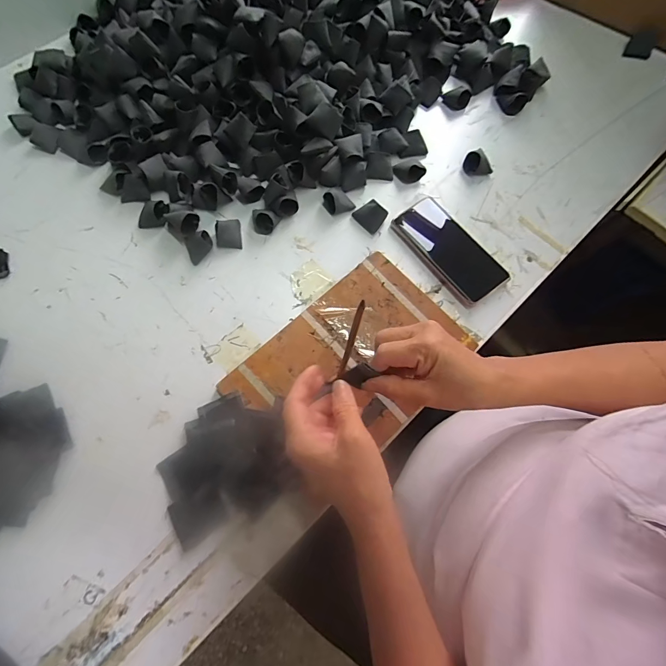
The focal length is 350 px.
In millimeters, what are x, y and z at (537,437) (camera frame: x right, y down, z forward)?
(178, 90, 330)

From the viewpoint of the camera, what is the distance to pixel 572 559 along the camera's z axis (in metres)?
0.222

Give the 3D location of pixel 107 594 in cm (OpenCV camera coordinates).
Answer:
(-23.3, 26.6, 36.3)

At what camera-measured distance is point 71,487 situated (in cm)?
37.9

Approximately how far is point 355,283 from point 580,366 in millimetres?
251

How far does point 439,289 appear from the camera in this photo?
0.484 meters

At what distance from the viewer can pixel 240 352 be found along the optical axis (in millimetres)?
438

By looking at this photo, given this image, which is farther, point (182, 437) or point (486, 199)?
point (486, 199)

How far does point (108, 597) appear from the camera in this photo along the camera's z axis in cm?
36.2

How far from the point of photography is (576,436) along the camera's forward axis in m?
0.289

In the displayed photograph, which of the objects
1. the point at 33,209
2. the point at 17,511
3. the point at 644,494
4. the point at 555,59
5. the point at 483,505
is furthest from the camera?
the point at 555,59

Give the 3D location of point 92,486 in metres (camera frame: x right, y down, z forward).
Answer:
(-0.268, 0.169, 0.384)

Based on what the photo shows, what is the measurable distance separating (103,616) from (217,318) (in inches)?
12.90

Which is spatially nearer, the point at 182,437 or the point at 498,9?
the point at 182,437

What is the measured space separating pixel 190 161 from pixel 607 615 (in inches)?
23.45

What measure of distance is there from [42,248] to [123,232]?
10.9 centimetres

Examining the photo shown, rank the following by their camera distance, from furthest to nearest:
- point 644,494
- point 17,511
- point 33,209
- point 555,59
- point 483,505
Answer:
1. point 555,59
2. point 33,209
3. point 17,511
4. point 483,505
5. point 644,494

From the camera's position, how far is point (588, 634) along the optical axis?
0.196m

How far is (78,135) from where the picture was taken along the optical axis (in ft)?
1.632

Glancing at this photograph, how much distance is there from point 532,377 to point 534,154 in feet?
1.386

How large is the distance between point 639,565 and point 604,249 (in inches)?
24.03

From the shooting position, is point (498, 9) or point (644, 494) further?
point (498, 9)

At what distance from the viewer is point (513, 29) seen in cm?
61.3
